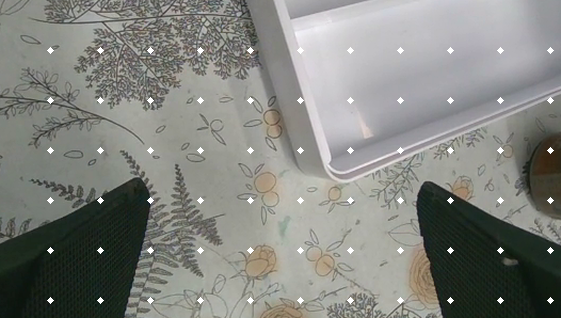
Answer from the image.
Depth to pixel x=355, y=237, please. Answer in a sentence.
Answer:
The distance from the camera to pixel x=355, y=237 is 27.6 cm.
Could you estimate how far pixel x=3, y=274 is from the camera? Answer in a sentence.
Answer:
Pixel x=3, y=274 lies at roughly 7.7 cm from the camera.
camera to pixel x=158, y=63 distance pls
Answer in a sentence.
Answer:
The depth at pixel x=158, y=63 is 23.9 cm.
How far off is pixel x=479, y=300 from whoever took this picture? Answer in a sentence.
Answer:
Pixel x=479, y=300 appears at a camera distance of 10.4 cm.
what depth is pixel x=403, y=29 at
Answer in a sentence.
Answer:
The estimated depth of pixel x=403, y=29 from the camera is 28.0 cm.
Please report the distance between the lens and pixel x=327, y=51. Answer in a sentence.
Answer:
The z-distance from the camera to pixel x=327, y=51 is 26.5 cm.
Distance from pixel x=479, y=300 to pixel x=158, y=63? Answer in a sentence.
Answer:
Pixel x=158, y=63 and pixel x=479, y=300 are 19.2 cm apart.
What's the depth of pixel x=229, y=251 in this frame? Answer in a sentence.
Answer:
Measured from the camera, pixel x=229, y=251 is 25.4 cm away.
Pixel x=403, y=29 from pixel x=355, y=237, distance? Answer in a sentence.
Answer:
The distance from pixel x=403, y=29 to pixel x=355, y=237 is 13.2 cm.
